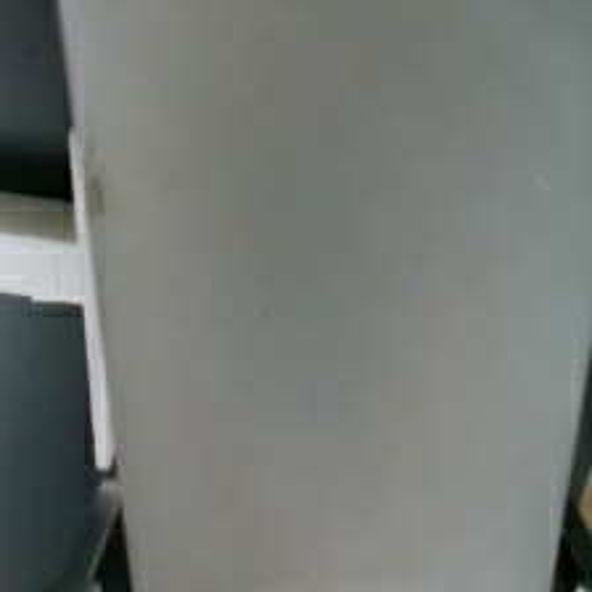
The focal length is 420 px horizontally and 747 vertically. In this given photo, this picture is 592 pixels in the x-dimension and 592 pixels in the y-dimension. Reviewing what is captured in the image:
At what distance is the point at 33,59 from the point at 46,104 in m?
0.01

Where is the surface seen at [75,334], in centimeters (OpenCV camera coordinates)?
(-13.8, 1.5, 25.7)

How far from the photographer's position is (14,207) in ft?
0.74

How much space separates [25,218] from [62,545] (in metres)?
0.15

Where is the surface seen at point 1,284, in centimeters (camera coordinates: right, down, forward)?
(-15.9, -0.2, 22.2)

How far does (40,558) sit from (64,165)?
0.569 ft

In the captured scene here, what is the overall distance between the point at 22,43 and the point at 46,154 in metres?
0.03

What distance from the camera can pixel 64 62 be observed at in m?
0.22

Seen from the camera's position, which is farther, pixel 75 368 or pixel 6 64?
pixel 75 368

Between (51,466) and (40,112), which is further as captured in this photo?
(51,466)

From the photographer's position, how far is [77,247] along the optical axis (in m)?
0.22

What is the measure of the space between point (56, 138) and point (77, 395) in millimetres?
93

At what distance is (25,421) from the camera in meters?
0.27

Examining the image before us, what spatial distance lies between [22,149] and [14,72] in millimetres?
24

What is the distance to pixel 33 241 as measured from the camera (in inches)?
8.59

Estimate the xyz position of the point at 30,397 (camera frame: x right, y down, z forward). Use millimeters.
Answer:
(-172, 38, 267)

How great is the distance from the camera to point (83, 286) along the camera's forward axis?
0.746ft

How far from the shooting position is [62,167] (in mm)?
236

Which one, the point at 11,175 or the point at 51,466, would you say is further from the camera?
the point at 51,466

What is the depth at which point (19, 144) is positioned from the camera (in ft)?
0.76

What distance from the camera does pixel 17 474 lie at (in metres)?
0.28
